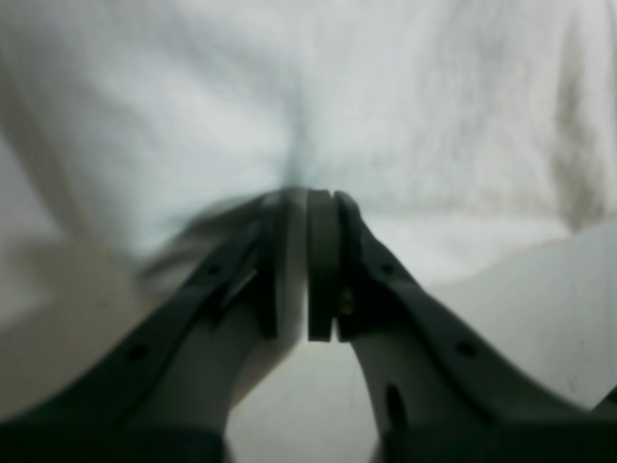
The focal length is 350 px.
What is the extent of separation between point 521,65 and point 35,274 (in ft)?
0.663

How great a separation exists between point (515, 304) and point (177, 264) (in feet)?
0.496

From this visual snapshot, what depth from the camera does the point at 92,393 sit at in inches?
2.12

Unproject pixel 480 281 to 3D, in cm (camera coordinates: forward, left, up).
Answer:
(15.7, -7.7, -2.2)

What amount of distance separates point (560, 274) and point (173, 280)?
0.180m

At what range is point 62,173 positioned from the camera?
10.0 cm

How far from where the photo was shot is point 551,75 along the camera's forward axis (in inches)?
6.42

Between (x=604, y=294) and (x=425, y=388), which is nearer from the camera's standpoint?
(x=425, y=388)

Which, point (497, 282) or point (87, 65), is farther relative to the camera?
point (497, 282)

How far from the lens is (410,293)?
0.076 m

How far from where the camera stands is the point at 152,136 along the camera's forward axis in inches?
4.27

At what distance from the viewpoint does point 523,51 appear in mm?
156

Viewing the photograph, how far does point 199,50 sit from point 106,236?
0.065 metres

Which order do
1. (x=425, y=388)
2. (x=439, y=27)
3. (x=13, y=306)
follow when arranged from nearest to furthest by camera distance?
(x=425, y=388)
(x=13, y=306)
(x=439, y=27)

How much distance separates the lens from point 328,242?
0.310ft

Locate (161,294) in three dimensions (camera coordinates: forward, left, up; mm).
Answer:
(109, 46, -20)

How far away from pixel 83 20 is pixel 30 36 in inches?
0.58

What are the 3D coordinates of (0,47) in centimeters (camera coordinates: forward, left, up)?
(9.4, 8.5, 5.1)

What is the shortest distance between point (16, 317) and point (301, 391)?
0.090 m

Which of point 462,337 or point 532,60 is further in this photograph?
point 532,60

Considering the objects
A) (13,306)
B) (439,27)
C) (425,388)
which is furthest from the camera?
(439,27)

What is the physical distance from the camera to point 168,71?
11.0cm

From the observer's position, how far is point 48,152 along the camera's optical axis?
0.324ft
